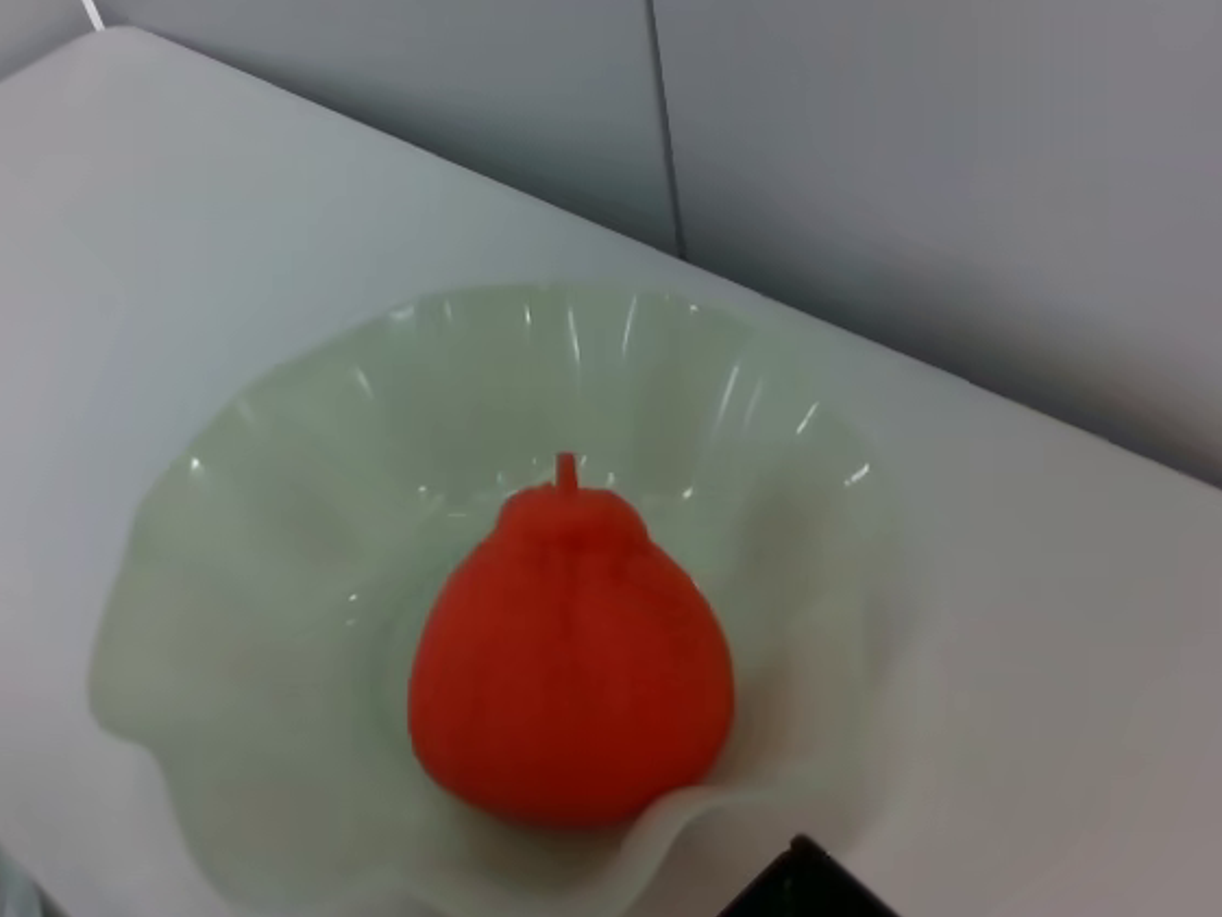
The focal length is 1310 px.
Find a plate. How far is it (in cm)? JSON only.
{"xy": [297, 545], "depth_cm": 41.9}
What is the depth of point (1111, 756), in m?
0.346
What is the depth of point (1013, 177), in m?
0.417
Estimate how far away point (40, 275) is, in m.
0.595
